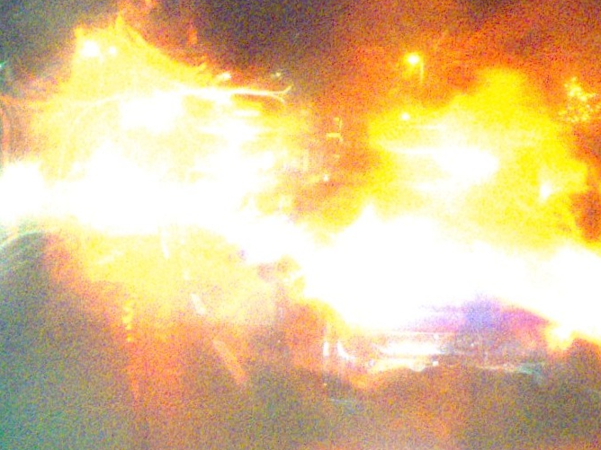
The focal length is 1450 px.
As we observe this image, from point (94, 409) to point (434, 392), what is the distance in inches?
90.6

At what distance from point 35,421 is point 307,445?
172cm

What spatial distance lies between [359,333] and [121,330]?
226 inches

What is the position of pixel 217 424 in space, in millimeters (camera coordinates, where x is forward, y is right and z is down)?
(9091, -525, 1187)

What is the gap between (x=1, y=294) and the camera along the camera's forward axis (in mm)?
18440

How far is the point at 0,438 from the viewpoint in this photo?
835 cm

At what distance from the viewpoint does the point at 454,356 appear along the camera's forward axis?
942 centimetres

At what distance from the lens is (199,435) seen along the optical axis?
8.78m

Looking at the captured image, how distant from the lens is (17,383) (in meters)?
10.6

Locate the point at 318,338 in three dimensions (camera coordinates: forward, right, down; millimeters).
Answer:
(9406, 108, 693)

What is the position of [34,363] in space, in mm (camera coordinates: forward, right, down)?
(11554, -2131, 1065)

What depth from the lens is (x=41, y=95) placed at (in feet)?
207

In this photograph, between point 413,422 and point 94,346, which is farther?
point 94,346

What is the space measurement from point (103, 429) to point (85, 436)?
32 cm

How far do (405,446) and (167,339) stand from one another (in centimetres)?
495

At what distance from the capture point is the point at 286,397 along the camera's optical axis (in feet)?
33.5

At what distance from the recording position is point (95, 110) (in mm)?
63512

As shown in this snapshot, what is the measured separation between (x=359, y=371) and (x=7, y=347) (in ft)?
13.8

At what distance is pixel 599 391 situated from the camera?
30.9ft
